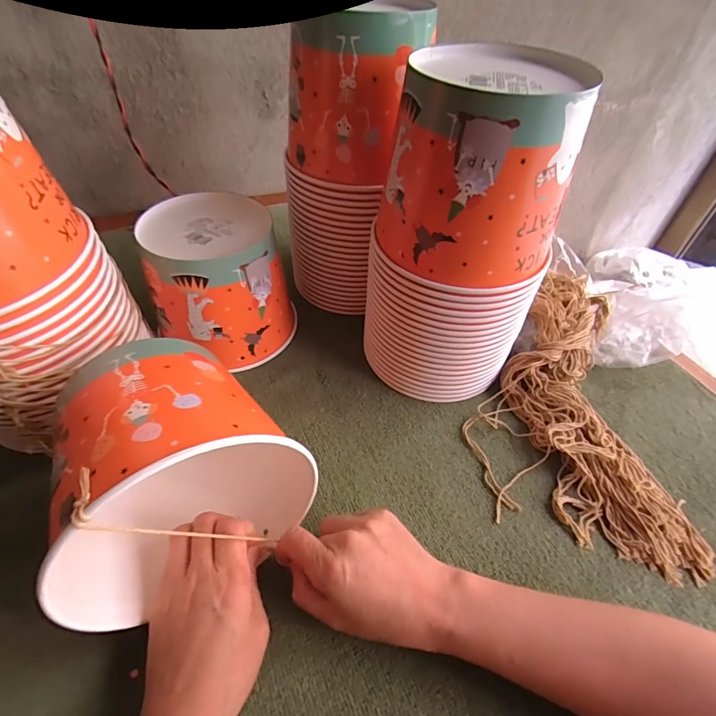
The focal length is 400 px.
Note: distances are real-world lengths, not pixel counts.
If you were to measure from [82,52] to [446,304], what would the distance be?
1.942 feet

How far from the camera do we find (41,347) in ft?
0.989

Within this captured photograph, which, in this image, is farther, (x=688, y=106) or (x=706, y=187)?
(x=706, y=187)

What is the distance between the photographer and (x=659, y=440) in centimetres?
40.9

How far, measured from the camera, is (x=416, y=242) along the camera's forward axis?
0.317m

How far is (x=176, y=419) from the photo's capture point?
0.767 feet

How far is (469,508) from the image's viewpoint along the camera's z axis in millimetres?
358

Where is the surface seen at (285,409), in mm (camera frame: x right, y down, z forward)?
(-75, 54, 416)

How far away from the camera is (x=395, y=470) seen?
37.9cm

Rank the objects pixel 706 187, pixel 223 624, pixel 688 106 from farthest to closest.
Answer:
pixel 706 187 → pixel 688 106 → pixel 223 624

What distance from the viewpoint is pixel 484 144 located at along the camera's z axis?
258 mm

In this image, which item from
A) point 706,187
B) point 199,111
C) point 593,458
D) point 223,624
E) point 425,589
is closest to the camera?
point 223,624

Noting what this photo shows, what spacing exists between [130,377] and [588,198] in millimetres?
1211

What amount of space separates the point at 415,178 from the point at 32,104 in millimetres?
560

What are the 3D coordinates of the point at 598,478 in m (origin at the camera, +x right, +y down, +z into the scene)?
(0.220, 0.110, 0.368)

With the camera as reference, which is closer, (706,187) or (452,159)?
(452,159)

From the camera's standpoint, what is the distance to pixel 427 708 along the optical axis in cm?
26.7

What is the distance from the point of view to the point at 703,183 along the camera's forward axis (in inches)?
48.16

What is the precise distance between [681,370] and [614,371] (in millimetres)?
78

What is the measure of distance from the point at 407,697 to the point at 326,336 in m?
0.345

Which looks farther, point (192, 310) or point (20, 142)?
point (192, 310)

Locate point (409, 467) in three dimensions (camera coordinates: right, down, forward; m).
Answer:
(0.049, 0.105, 0.382)

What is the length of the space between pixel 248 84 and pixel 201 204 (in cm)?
32.2
